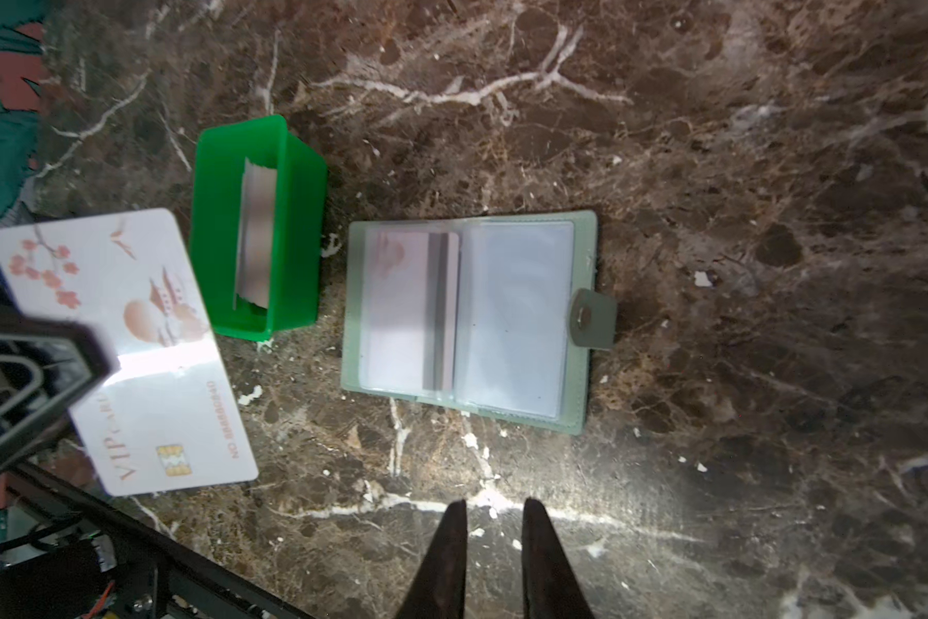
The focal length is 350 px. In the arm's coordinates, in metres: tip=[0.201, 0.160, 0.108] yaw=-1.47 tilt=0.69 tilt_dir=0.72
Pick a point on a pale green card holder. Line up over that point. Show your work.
Pale green card holder: at (574, 386)
Spot straight below the gripper: (566, 438)
Offset right in the image ≈ 0.007 m
Offset up in the image ≈ 0.026 m
Image right, in the arm's axes = (cos(yaw), sin(yaw)) = (cos(-1.47), sin(-1.47)) = (0.101, -0.995)
Image up, in the arm's axes = (-sin(yaw), cos(yaw)) = (0.995, 0.101)
Move = offset right × image right + offset up × image up = 0.007 × (0.101, -0.995) + 0.026 × (0.995, 0.101) = (0.027, -0.004) m
Target = tip + move = (0.201, 0.160) + (0.027, -0.004) = (0.228, 0.156) m
Length of the move = √(0.027² + (-0.004)²) = 0.027 m
Lined up before moving (within 0.02 m)? 0.027 ≥ 0.02, so no
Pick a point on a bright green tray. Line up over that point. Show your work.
Bright green tray: at (299, 214)
Spot straight below the gripper: (566, 438)
Offset right in the image ≈ -0.168 m
Offset up in the image ≈ 0.128 m
Image right, in the arm's axes = (cos(yaw), sin(yaw)) = (cos(-1.47), sin(-1.47)) = (0.101, -0.995)
Image up, in the arm's axes = (-sin(yaw), cos(yaw)) = (0.995, 0.101)
Move = offset right × image right + offset up × image up = -0.168 × (0.101, -0.995) + 0.128 × (0.995, 0.101) = (0.110, 0.180) m
Target = tip + move = (0.201, 0.160) + (0.110, 0.180) = (0.311, 0.340) m
Length of the move = √(0.110² + 0.180²) = 0.211 m
Lined up before moving (within 0.02 m)? 0.211 ≥ 0.02, so no
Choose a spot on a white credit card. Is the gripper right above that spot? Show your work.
White credit card: at (134, 348)
Spot straight below the gripper: (566, 438)
Offset right in the image ≈ -0.106 m
Offset up in the image ≈ 0.044 m
Image right, in the arm's axes = (cos(yaw), sin(yaw)) = (cos(-1.47), sin(-1.47)) = (0.101, -0.995)
Image up, in the arm's axes = (-sin(yaw), cos(yaw)) = (0.995, 0.101)
Move = offset right × image right + offset up × image up = -0.106 × (0.101, -0.995) + 0.044 × (0.995, 0.101) = (0.033, 0.110) m
Target = tip + move = (0.201, 0.160) + (0.033, 0.110) = (0.234, 0.270) m
Length of the move = √(0.033² + 0.110²) = 0.115 m
Lined up (within 0.02 m)? 0.115 ≥ 0.02, so no
